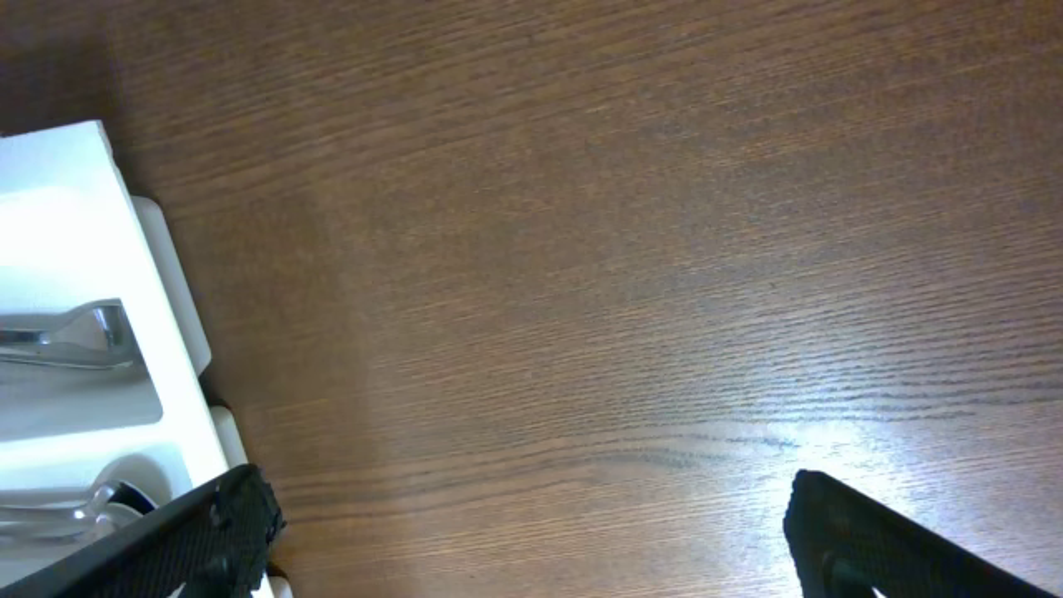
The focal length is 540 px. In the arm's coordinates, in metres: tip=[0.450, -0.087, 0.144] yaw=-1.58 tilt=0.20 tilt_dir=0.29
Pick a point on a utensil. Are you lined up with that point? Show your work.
Utensil: pixel (83, 339)
Going straight down, the gripper lands at: (549, 295)
Error right in the image ≈ -0.226 m
Error up in the image ≈ -0.025 m
Image right, in the arm's axes = (cos(yaw), sin(yaw)) = (cos(-1.58), sin(-1.58)) = (-0.009, -1.000)
Image up, in the arm's axes = (-sin(yaw), cos(yaw)) = (1.000, -0.009)
Move = error right × image right + error up × image up = -0.226 × (-0.009, -1.000) + (-0.025) × (1.000, -0.009) = (-0.023, 0.226) m
New position = tip + move = (0.450, -0.087) + (-0.023, 0.226) = (0.427, 0.139) m
Length of the move = √((-0.023)² + 0.226²) = 0.227 m
Lined up (within 0.02 m)? 0.227 ≥ 0.02, so no
